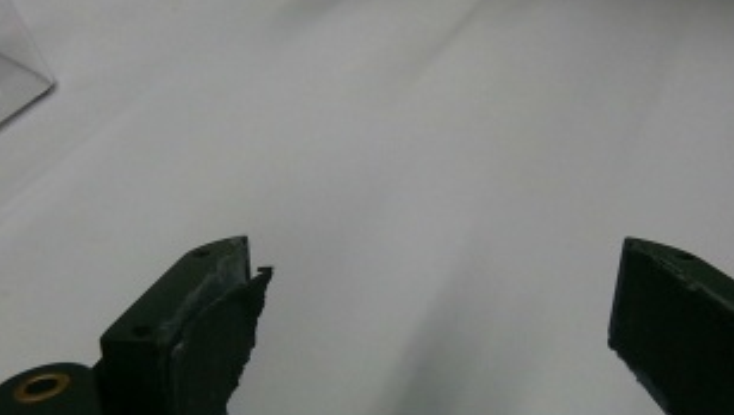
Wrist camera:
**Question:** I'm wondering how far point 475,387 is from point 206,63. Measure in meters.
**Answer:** 0.192

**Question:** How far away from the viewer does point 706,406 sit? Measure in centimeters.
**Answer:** 7.1

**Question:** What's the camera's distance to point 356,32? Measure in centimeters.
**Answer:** 27.5

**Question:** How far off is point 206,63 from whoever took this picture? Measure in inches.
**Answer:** 10.0

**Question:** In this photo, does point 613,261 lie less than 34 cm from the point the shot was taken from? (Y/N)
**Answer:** Y

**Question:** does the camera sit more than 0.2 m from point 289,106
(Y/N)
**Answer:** Y

